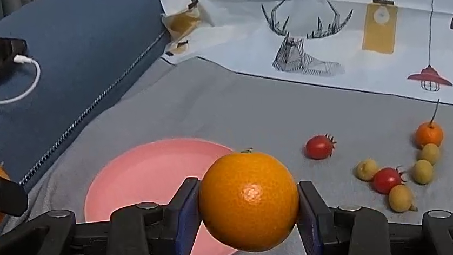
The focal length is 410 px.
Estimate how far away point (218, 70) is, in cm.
68.7
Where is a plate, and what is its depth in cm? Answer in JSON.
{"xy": [150, 172], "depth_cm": 47.0}
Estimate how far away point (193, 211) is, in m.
0.119
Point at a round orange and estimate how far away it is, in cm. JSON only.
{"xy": [248, 194], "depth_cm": 12.1}
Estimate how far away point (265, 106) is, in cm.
60.6
